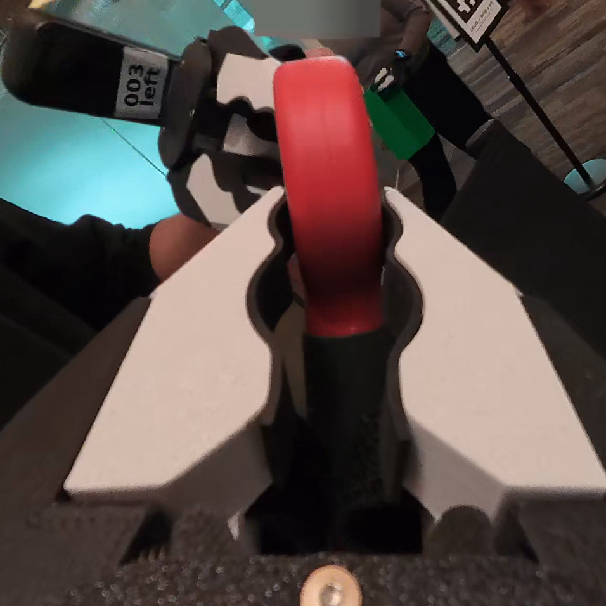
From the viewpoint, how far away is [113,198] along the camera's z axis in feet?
7.38

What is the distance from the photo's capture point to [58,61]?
24.5 cm

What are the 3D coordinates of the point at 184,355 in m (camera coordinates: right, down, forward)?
(-0.019, 0.008, 0.085)

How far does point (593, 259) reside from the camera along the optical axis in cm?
54.7

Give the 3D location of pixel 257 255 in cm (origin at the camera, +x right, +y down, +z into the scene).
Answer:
(-0.9, -1.1, 10.5)

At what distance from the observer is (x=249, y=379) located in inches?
3.17

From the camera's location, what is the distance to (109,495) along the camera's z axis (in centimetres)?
6.8

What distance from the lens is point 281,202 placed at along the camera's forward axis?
12.1cm

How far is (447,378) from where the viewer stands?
0.08 meters

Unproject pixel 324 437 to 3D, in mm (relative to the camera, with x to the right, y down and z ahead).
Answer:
(14, 78, 316)

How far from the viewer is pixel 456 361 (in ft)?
0.27

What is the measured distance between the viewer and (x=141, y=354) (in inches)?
3.40
